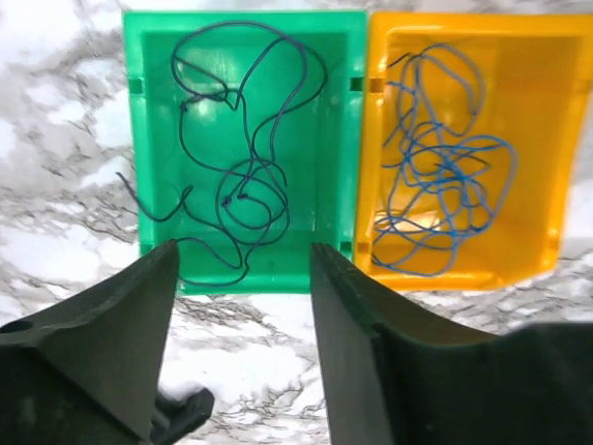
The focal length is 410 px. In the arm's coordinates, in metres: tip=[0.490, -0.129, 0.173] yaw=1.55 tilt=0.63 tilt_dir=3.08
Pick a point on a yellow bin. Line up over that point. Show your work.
Yellow bin: at (534, 59)
Where the gripper would land: (249, 179)
Offset right in the picture ≈ 0.165 m
Offset up in the picture ≈ 0.078 m
Picture right, in the arm's axes = (cos(yaw), sin(yaw)) = (cos(1.55), sin(1.55)) = (0.021, 1.000)
Picture up, in the arm's axes = (-sin(yaw), cos(yaw)) = (-1.000, 0.021)
Move = offset right * picture right + offset up * picture up = 0.165 * (0.021, 1.000) + 0.078 * (-1.000, 0.021) = (-0.075, 0.167) m
Goal = tip + move = (0.490, -0.129) + (-0.075, 0.167) = (0.415, 0.038) m
Distance to move = sqrt((-0.075)^2 + 0.167^2) = 0.183 m
Lined up already (within 0.02 m)? 0.183 >= 0.02, so no
